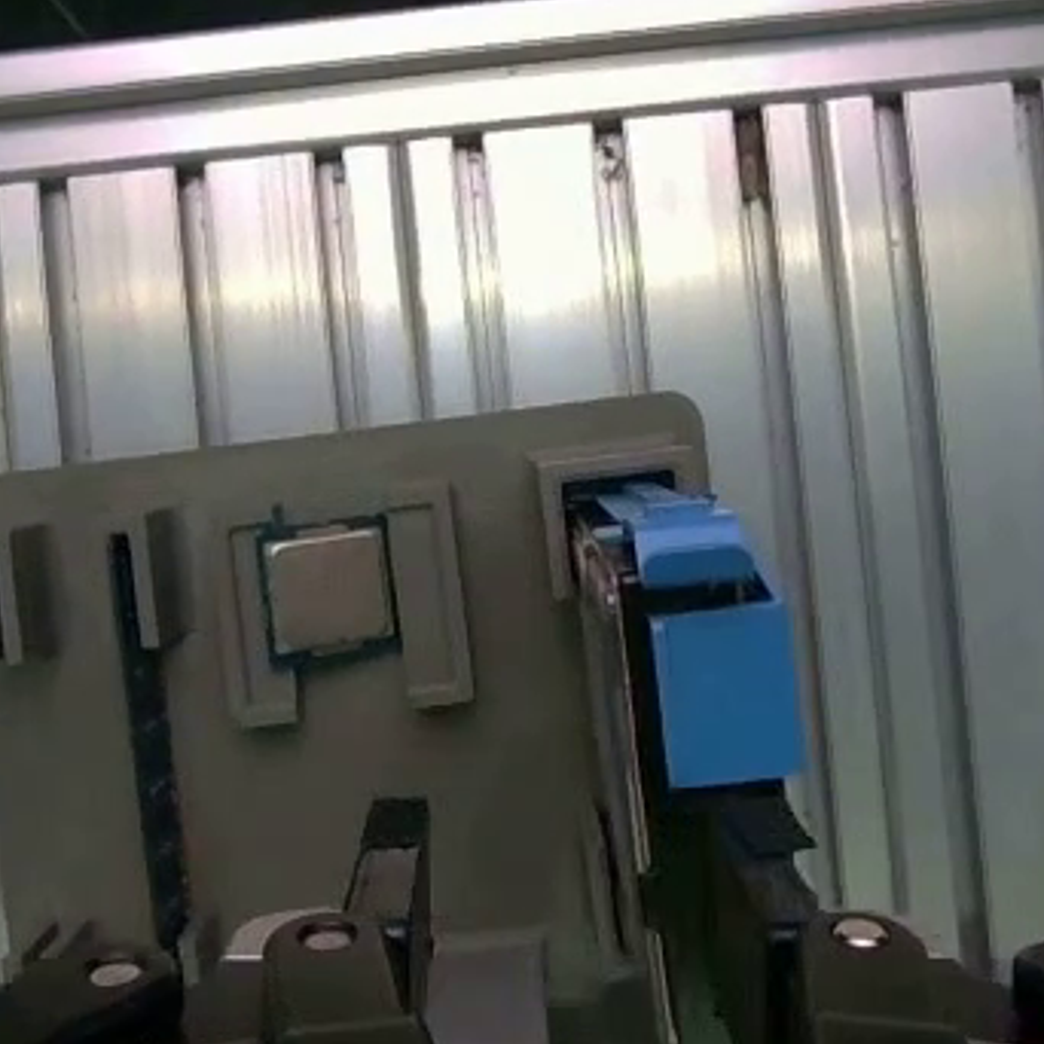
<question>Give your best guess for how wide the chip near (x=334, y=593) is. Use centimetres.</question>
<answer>Somewhere near 3.2 centimetres.</answer>
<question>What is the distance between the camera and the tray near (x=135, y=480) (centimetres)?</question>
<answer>33.5 centimetres from the camera.</answer>
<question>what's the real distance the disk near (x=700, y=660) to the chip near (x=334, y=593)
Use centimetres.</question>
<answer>Just about 16.1 centimetres.</answer>
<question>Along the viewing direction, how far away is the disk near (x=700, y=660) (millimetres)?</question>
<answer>Approximately 181 millimetres.</answer>
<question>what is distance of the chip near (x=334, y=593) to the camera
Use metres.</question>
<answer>0.324 metres.</answer>
